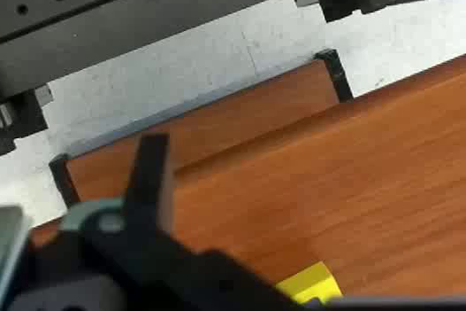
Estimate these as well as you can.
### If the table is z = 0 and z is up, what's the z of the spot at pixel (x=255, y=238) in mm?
0 millimetres.

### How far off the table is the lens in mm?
414 millimetres.

